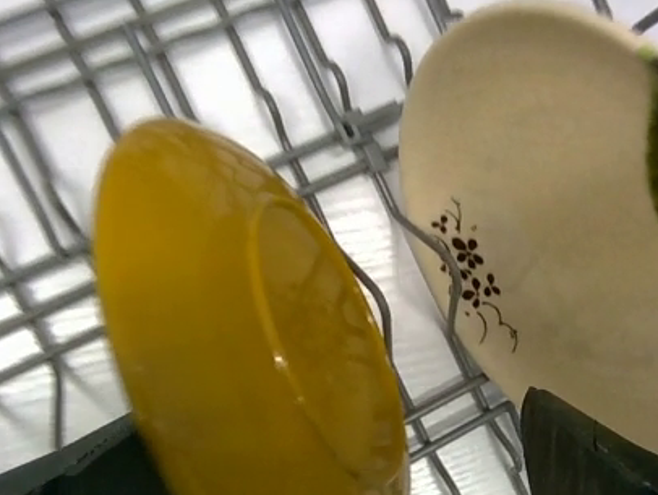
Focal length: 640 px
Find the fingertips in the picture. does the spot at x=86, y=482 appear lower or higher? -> Lower
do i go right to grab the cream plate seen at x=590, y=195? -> Yes
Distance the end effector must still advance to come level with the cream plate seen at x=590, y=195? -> 66 mm
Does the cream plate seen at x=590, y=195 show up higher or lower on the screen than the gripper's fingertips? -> Higher
